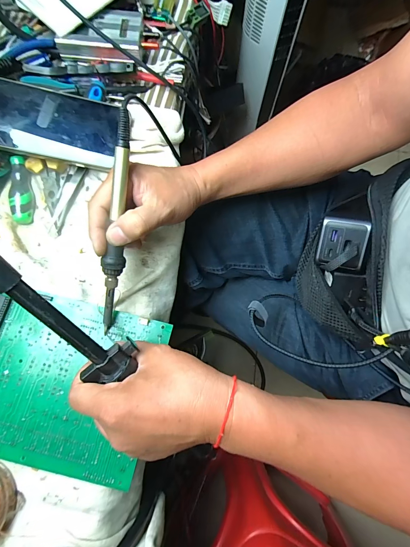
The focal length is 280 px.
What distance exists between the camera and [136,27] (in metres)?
0.360

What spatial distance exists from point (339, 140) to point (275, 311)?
236mm

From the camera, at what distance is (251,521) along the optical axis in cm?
50.5

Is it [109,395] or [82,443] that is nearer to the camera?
[109,395]

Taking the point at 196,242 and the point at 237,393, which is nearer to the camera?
the point at 237,393

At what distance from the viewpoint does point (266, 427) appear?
0.690 feet

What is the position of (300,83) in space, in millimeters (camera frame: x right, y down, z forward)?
(302, -599, 893)

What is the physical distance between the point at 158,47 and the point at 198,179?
22.3 cm

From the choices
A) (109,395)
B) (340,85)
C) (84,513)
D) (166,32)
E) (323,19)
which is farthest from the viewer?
(323,19)

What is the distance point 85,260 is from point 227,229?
0.616ft

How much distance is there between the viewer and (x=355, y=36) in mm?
1112

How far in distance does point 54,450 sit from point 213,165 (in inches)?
12.81

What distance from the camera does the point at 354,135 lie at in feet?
0.986

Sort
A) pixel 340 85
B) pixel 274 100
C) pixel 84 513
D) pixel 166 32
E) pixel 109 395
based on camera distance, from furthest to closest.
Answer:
pixel 274 100 > pixel 166 32 > pixel 340 85 > pixel 84 513 > pixel 109 395

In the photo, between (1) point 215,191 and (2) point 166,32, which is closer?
(1) point 215,191

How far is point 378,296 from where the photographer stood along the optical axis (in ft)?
0.929

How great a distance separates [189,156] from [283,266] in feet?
1.671

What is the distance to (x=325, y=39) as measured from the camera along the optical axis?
3.676ft

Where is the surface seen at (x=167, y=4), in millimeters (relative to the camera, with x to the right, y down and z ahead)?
(-55, -394, 414)

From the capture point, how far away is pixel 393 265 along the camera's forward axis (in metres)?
0.277

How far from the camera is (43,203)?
13.01 inches

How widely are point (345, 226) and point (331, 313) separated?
101mm

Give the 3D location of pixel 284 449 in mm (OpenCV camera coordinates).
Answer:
(59, 130, 208)
